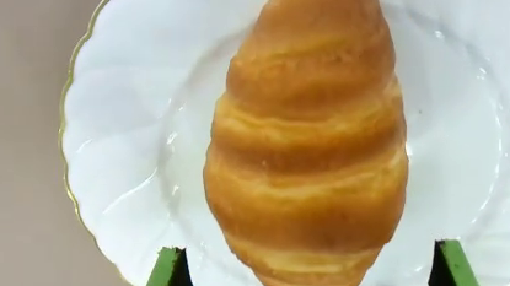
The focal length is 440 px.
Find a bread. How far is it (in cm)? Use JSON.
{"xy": [306, 131], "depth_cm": 12.4}
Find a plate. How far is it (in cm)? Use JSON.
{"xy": [486, 77], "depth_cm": 14.9}
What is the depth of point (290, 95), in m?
0.123
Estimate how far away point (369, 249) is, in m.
0.138
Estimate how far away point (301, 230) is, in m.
0.129
